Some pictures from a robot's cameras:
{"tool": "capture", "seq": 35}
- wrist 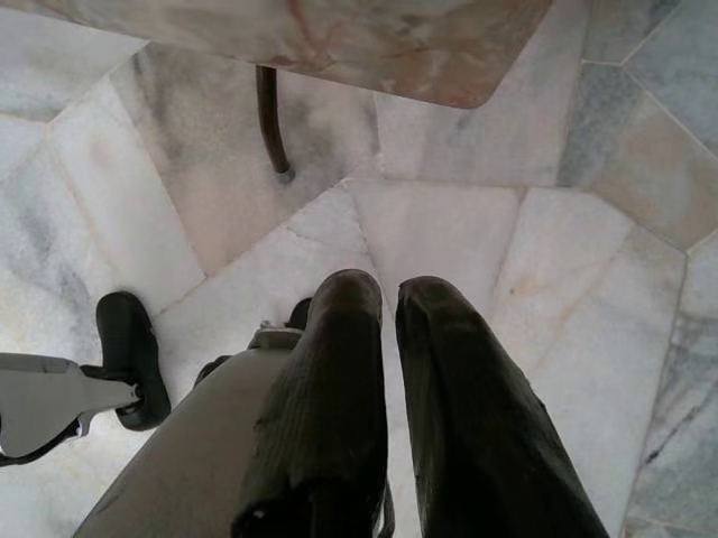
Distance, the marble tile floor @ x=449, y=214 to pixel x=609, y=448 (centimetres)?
approx. 41.7 centimetres
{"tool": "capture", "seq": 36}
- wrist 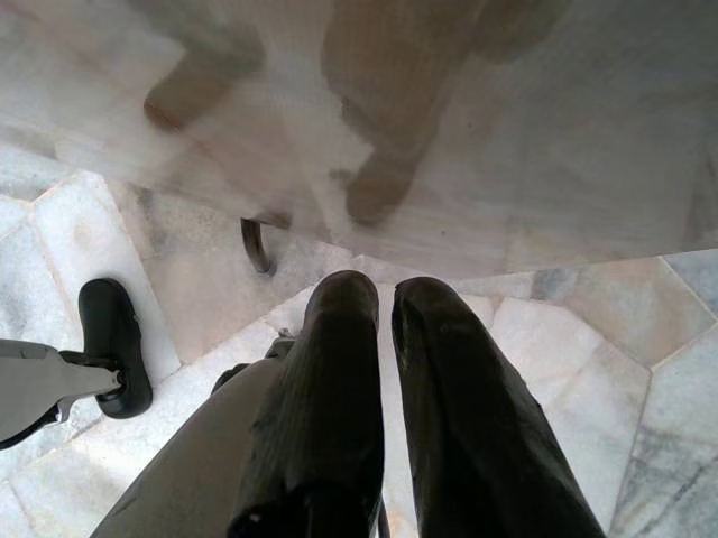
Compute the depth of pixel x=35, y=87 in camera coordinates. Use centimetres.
approx. 15.4 centimetres
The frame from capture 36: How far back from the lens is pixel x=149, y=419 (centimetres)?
approx. 64.1 centimetres
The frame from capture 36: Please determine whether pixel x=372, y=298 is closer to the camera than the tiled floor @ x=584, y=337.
yep
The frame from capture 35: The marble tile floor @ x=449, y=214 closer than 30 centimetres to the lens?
nope
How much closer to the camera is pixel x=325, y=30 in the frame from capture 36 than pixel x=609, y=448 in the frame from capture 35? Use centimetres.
57.9 centimetres
